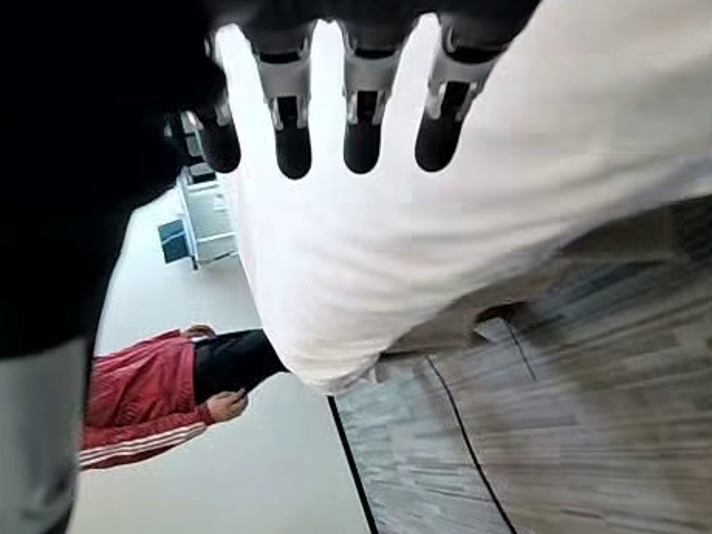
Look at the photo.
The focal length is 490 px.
* **closer to camera (point (480, 84) vs point (644, 420)):** Point (480, 84).
* **point (511, 314) distance from viewpoint:** 49 inches.
* **point (469, 274) distance from viewpoint:** 14 inches.
* **point (664, 519) range from camera:** 40 inches.
* **depth reading for point (550, 243):** 12 inches.
* **depth reading for point (462, 452):** 65 inches.
* **Euclidean distance point (644, 420) to point (480, 84):** 41 inches.
* **dist point (664, 519) to point (462, 452):** 27 inches.
